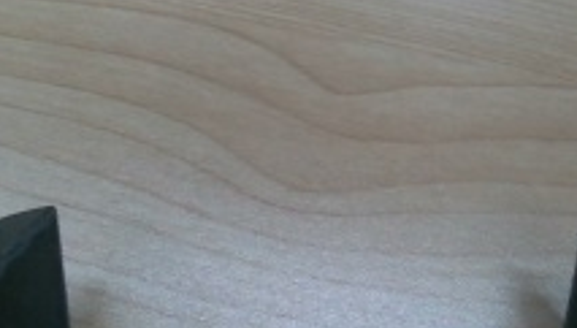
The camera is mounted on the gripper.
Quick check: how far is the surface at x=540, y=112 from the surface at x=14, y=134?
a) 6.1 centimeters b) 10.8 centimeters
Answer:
b
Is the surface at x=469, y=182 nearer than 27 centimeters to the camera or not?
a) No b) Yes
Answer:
b
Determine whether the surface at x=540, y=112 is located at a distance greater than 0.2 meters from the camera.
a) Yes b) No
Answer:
b
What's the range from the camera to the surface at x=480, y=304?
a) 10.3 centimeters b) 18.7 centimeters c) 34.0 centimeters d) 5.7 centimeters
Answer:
a
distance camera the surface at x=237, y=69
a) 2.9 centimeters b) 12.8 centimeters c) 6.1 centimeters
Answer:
b
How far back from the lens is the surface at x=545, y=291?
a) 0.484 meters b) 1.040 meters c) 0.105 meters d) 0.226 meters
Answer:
c
